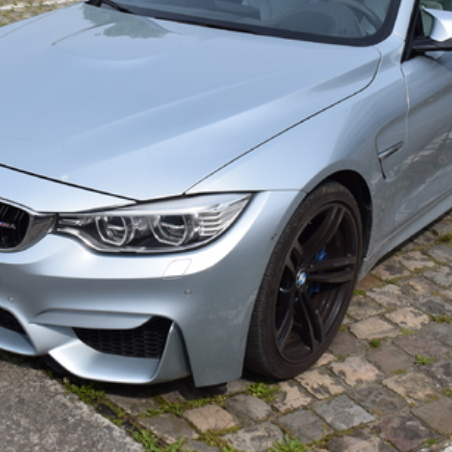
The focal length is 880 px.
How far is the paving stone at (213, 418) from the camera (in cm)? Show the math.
Edges: (184, 412), (236, 423)
True span ≈ 18.6 cm
Span in pixels = √((236 − 184)² + (423 − 412)²) = 53 px
Distance = focal length × true span ÷ span in pixels = 880 × 18.6 ÷ 53 = 308.8 cm
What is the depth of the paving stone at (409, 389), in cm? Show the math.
Edges: (382, 381), (436, 393)
True span ≈ 20.5 cm
Span in pixels = √((436 − 382)² + (393 − 381)²) = 55 px
Distance = focal length × true span ÷ span in pixels = 880 × 20.5 ÷ 55 = 328.0 cm
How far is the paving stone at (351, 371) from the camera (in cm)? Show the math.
Edges: (330, 366), (380, 373)
True span ≈ 19.3 cm
Span in pixels = √((380 − 330)² + (373 − 366)²) = 50 px
Distance = focal length × true span ÷ span in pixels = 880 × 19.3 ÷ 50 = 339.7 cm
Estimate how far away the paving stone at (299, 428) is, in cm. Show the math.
Edges: (276, 419), (328, 432)
True span ≈ 18.2 cm
Span in pixels = √((328 − 276)² + (432 − 419)²) = 54 px
Distance = focal length × true span ÷ span in pixels = 880 × 18.2 ÷ 54 = 296.6 cm
